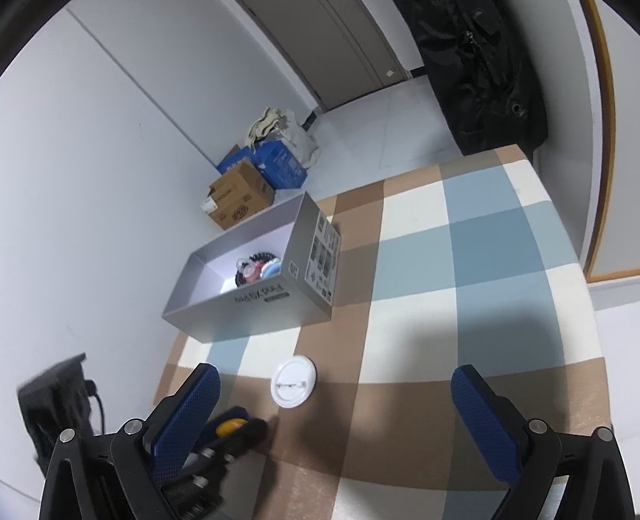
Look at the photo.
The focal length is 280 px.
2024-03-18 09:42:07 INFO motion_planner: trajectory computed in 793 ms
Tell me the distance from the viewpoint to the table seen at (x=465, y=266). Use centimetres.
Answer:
From the viewpoint of this photo, the table seen at (x=465, y=266) is 17.1 centimeters away.
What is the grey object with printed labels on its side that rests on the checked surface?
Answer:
It is a cardboard box without a lid.
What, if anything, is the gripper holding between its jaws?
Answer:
The gripper is not holding anything between its jaws.
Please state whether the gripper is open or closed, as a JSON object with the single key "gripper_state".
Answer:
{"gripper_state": "open"}
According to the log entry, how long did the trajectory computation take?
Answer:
793 ms
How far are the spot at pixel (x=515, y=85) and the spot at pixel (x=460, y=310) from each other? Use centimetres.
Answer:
A string stretched from the spot at pixel (x=515, y=85) to the spot at pixel (x=460, y=310) would measure 33.2 centimeters.
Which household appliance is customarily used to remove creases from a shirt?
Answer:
A clothes iron
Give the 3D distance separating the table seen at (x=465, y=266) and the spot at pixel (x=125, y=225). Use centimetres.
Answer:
The estimated distance from the spot at pixel (x=125, y=225) to the table seen at (x=465, y=266) is 115.3 centimeters.
